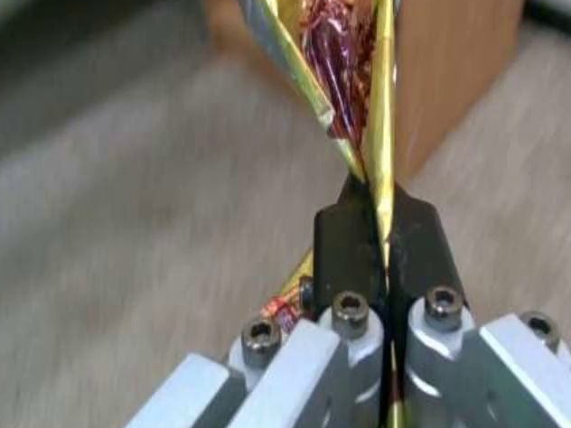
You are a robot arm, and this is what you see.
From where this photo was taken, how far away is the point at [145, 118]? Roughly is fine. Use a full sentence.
The distance from the camera to the point at [145, 118] is 69cm.
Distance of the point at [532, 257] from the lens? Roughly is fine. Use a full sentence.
Judging by eye, the point at [532, 257] is 46cm from the camera.
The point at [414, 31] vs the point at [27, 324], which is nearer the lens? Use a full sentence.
Depth-wise, of the point at [414, 31] and the point at [27, 324], the nearer is the point at [414, 31].
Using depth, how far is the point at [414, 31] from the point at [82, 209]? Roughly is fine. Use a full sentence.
In the real scene, the point at [414, 31] and the point at [82, 209] are separated by 45cm, point to point.
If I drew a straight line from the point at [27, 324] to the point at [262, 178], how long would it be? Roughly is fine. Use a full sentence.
The estimated distance from the point at [262, 178] to the point at [27, 324] is 29cm.
